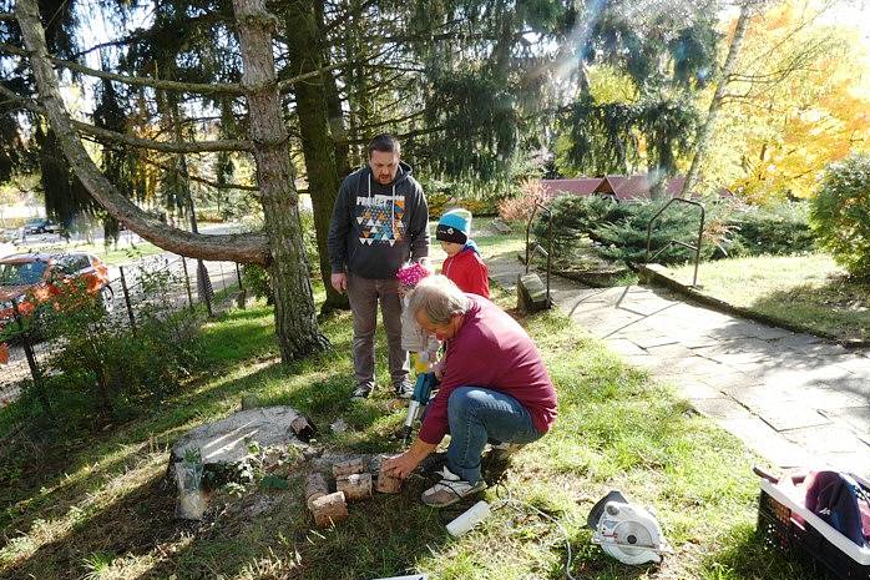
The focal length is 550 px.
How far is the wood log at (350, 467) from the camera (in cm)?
309.0
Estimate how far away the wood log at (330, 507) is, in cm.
281.2
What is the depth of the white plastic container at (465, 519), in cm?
266.2
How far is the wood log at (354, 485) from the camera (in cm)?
293.2
